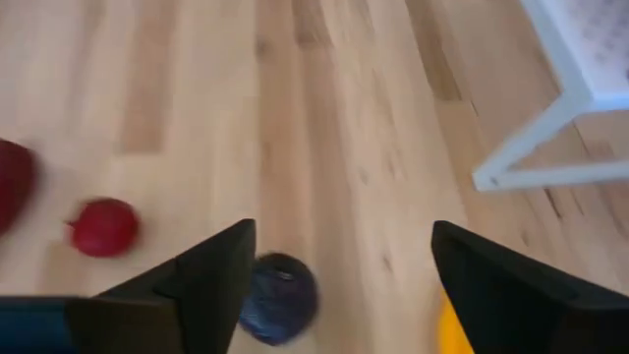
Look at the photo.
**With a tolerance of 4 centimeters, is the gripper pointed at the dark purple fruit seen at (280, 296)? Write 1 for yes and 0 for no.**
0

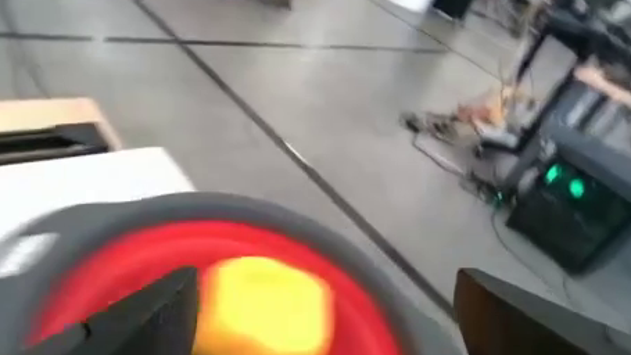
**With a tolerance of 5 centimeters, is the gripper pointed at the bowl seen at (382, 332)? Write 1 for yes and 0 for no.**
0

